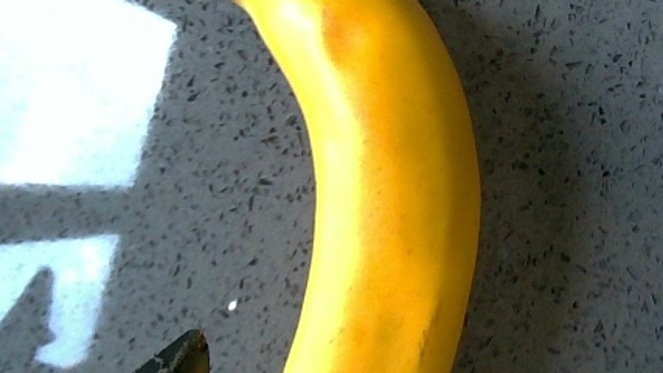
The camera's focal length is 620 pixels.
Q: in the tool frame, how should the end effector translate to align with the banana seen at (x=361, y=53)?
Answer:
1.9 cm to the left, 3.4 cm up
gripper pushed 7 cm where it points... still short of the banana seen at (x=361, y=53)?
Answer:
No
